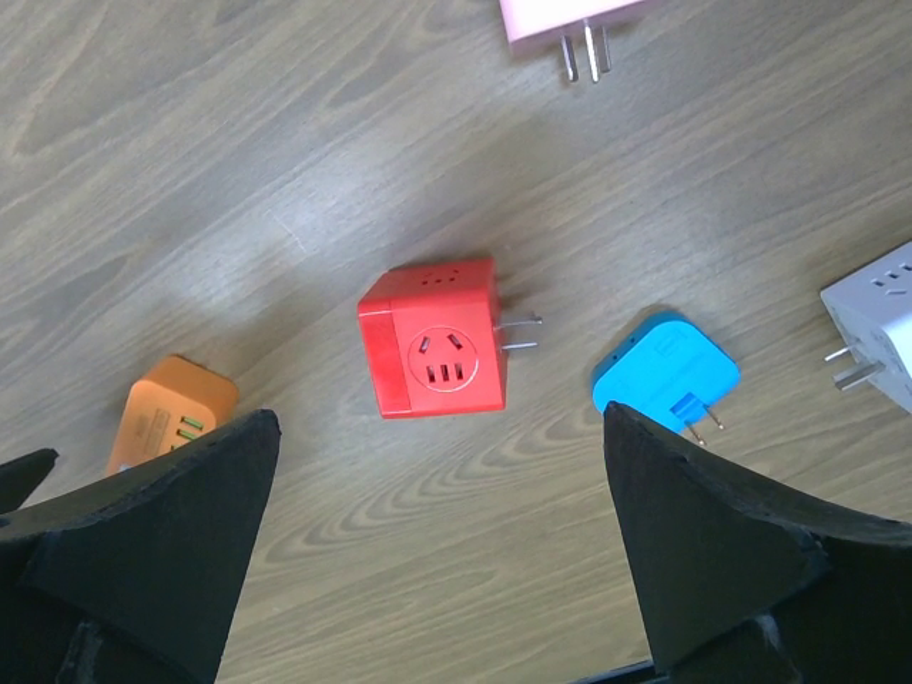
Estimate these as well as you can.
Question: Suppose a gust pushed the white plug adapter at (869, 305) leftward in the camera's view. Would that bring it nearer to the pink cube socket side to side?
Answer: yes

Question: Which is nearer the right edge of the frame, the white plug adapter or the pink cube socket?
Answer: the white plug adapter

